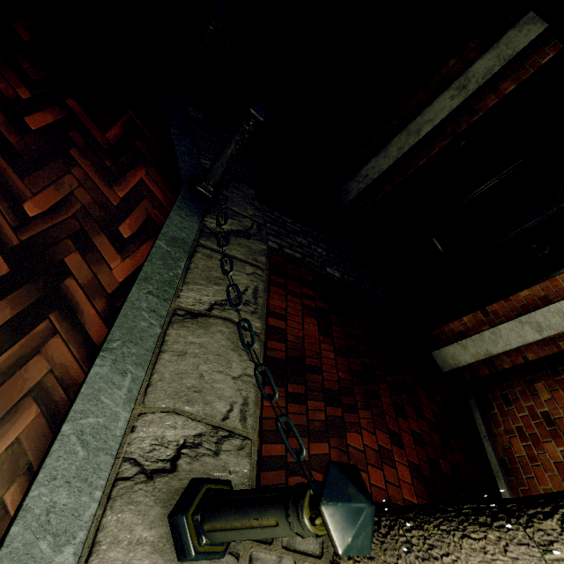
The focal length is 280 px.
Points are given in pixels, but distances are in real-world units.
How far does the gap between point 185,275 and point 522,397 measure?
4448 mm

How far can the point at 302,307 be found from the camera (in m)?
2.65

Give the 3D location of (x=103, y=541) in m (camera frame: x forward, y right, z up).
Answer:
(1.02, -0.65, -0.94)

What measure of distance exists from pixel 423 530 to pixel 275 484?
0.75 meters

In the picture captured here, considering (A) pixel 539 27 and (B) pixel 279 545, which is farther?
(A) pixel 539 27

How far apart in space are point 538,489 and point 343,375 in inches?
108

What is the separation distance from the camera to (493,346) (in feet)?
11.9

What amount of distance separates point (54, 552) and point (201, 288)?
4.39 feet

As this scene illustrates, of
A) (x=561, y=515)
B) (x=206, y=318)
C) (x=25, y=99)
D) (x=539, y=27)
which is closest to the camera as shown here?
(x=561, y=515)

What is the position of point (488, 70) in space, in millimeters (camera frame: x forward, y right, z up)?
(3527, 2585, 2651)

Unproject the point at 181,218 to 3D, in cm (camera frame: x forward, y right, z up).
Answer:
(218, -77, 49)

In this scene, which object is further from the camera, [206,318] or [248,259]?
[248,259]

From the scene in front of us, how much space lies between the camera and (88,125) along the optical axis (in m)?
2.30

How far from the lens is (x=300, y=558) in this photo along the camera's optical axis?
143 cm

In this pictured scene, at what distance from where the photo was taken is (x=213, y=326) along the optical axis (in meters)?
1.84

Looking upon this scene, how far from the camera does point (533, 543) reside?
3.49ft

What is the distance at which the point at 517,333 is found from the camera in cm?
347

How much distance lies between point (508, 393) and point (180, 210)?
184 inches

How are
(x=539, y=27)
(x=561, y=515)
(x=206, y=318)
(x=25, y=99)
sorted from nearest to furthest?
1. (x=561, y=515)
2. (x=206, y=318)
3. (x=25, y=99)
4. (x=539, y=27)

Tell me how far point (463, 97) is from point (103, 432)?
5.06 metres

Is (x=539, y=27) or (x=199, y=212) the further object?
(x=539, y=27)

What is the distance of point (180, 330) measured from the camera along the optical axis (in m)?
1.67

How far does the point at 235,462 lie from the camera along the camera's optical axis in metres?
1.47
